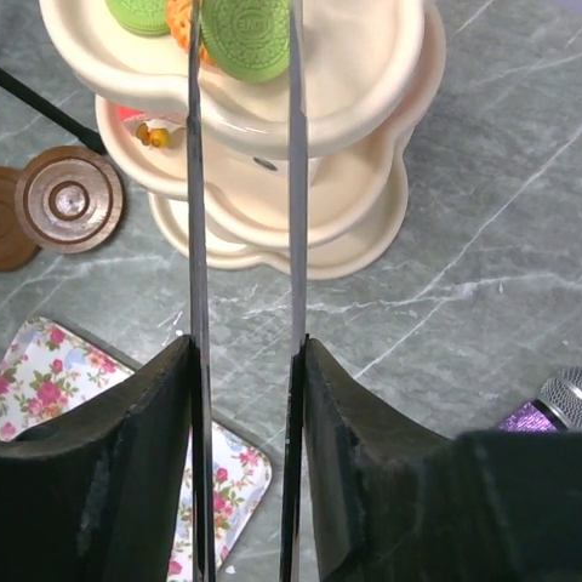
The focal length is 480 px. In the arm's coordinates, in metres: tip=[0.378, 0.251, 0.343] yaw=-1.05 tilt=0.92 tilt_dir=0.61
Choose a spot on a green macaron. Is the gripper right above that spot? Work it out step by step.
Green macaron: at (143, 17)
Spot straight below the gripper: (302, 321)
Gap right in the picture ≈ -0.059 m
Gap up in the picture ≈ 0.147 m
Picture right, in the arm's axes = (cos(yaw), sin(yaw)) = (cos(-1.05), sin(-1.05)) = (0.498, -0.867)
Picture up, in the arm's axes = (-sin(yaw), cos(yaw)) = (0.867, 0.498)
Move = gap right * picture right + gap up * picture up = -0.059 * (0.498, -0.867) + 0.147 * (0.867, 0.498) = (0.098, 0.124) m
New position = tip + move = (0.378, 0.251) + (0.098, 0.124) = (0.476, 0.375) m
Length of the move = sqrt(0.098^2 + 0.124^2) = 0.158 m
Lined up (within 0.02 m)? 0.158 >= 0.02, so no
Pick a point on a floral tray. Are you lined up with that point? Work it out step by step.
Floral tray: at (52, 370)
Spot straight below the gripper: (302, 321)
Gap right in the picture ≈ -0.260 m
Gap up in the picture ≈ -0.053 m
Picture right, in the arm's axes = (cos(yaw), sin(yaw)) = (cos(-1.05), sin(-1.05)) = (0.498, -0.867)
Picture up, in the arm's axes = (-sin(yaw), cos(yaw)) = (0.867, 0.498)
Move = gap right * picture right + gap up * picture up = -0.260 * (0.498, -0.867) + (-0.053) * (0.867, 0.498) = (-0.175, 0.199) m
New position = tip + move = (0.378, 0.251) + (-0.175, 0.199) = (0.203, 0.450) m
Length of the move = sqrt((-0.175)^2 + 0.199^2) = 0.265 m
Lined up (within 0.02 m)? 0.265 >= 0.02, so no
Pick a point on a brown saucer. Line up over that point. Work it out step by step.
Brown saucer: at (68, 188)
Spot straight below the gripper: (302, 321)
Gap right in the picture ≈ -0.235 m
Gap up in the picture ≈ 0.133 m
Picture right, in the arm's axes = (cos(yaw), sin(yaw)) = (cos(-1.05), sin(-1.05)) = (0.498, -0.867)
Picture up, in the arm's axes = (-sin(yaw), cos(yaw)) = (0.867, 0.498)
Move = gap right * picture right + gap up * picture up = -0.235 * (0.498, -0.867) + 0.133 * (0.867, 0.498) = (-0.002, 0.270) m
New position = tip + move = (0.378, 0.251) + (-0.002, 0.270) = (0.376, 0.521) m
Length of the move = sqrt((-0.002)^2 + 0.270^2) = 0.270 m
Lined up before moving (within 0.02 m)? 0.270 >= 0.02, so no
